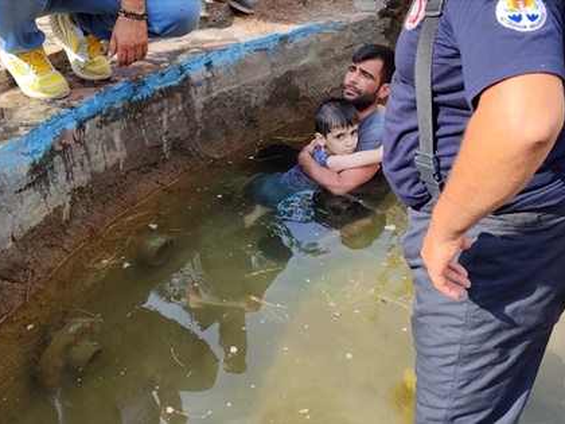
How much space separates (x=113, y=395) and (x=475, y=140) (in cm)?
189

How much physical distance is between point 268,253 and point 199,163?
99 centimetres

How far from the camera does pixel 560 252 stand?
1674 millimetres

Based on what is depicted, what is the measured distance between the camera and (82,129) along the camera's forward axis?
11.5 feet

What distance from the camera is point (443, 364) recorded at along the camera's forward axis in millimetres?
1780

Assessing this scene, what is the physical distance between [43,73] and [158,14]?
69cm

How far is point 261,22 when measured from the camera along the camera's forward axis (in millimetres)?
5269

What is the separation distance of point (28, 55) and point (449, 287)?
2607 mm

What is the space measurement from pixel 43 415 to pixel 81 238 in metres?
1.11

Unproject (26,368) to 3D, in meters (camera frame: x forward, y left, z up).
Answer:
(2.80, 0.99, -0.61)

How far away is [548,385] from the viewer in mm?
2829

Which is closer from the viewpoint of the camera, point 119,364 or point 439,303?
point 439,303

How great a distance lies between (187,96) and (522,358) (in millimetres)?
2868

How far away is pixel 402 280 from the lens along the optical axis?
347 cm

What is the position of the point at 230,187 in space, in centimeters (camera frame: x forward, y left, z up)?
(426, 30, 14)

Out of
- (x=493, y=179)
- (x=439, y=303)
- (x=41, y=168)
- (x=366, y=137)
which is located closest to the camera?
(x=493, y=179)

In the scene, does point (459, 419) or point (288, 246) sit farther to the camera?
point (288, 246)

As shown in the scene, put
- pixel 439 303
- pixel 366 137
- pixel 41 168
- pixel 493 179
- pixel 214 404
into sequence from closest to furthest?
pixel 493 179
pixel 439 303
pixel 214 404
pixel 41 168
pixel 366 137

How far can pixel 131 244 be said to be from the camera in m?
3.61

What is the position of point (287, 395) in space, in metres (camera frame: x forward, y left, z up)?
(2.77, -0.02, -0.69)

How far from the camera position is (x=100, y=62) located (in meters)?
3.74

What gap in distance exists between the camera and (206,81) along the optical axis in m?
4.35
